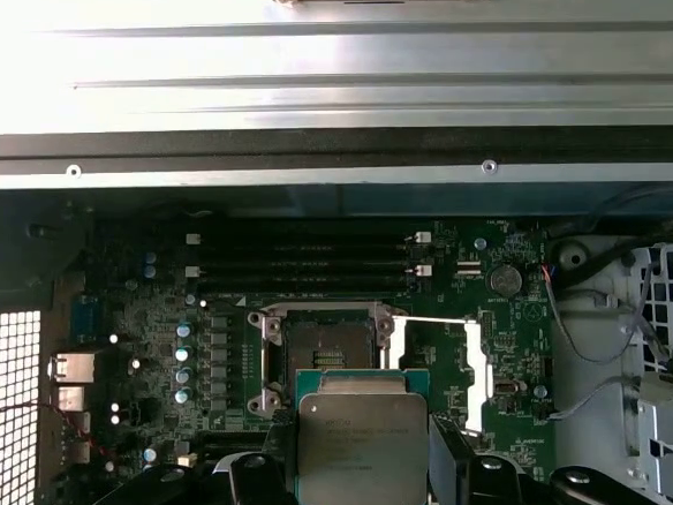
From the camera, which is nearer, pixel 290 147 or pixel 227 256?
pixel 290 147

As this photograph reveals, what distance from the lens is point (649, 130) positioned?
5.76 inches

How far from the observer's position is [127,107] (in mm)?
321

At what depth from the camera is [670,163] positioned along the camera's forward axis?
0.476ft

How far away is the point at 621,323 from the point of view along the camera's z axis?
0.304 metres

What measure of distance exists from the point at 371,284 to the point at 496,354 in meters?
0.091

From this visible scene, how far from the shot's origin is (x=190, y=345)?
0.293 metres

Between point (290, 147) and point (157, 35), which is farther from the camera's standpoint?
point (157, 35)

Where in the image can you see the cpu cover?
(474, 370)

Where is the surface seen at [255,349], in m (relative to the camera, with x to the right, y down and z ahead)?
(-0.052, 0.062, 0.292)

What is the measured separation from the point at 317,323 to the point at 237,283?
2.27 inches

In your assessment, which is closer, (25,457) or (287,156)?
(287,156)

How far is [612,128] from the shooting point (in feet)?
0.483

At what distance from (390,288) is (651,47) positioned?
256 mm

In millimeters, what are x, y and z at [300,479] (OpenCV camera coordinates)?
(-12, 74, 150)

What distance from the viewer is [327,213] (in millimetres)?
285

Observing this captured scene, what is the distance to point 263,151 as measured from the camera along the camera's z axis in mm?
149

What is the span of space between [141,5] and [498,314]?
0.332 m
